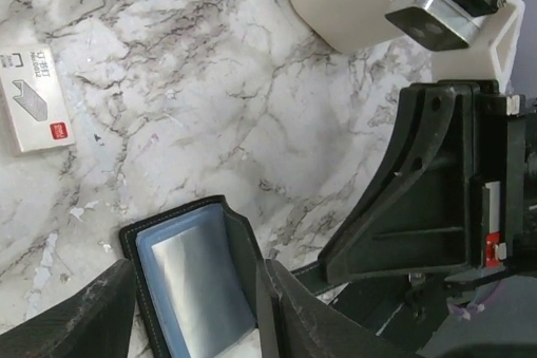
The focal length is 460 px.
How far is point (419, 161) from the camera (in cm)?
24.7
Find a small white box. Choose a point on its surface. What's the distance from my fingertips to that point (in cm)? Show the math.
Where the fingertips would meet: pixel (198, 269), depth ≈ 14.9 cm
Small white box: pixel (21, 62), depth ≈ 23.4 cm
Forward = object depth − fingertip depth = 23.4 − 14.9 = 8.5 cm
Right of the fingertips ≈ -9.5 cm
Down from the fingertips ≈ -9.5 cm
Distance = √(forward² + right² + down²) = √(8.5² + (-9.5)² + (-9.5)²) = 15.9 cm
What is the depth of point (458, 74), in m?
0.255
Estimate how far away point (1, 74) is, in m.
0.229
